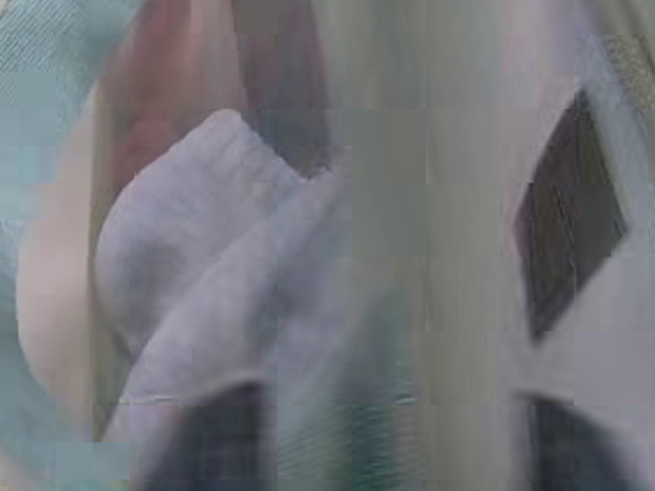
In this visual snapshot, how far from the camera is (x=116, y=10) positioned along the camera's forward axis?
0.529 ft

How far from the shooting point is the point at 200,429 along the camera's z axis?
0.246 ft

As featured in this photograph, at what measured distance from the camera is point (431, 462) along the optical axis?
2.75 inches

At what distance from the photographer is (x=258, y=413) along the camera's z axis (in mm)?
75

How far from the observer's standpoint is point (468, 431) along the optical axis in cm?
7.1

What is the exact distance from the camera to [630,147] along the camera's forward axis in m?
0.112
